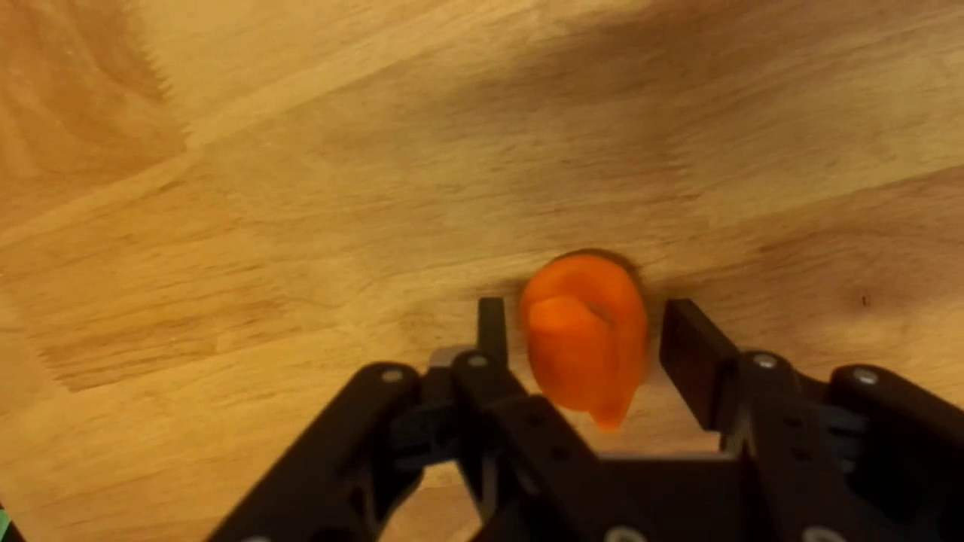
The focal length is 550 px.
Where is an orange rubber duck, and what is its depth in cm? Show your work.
Position in the image: (584, 311)
Endpoints: (573, 254), (604, 429)
Apparent span = sqrt((604 - 573)**2 + (429 - 254)**2) = 178 px
True span ~ 5.6 cm
Depth = focal length * true span / apparent span = 550 * 5.6 / 178 = 17.3 cm
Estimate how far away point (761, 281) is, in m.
0.161
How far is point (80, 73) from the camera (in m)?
0.198
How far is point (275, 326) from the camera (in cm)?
21.3
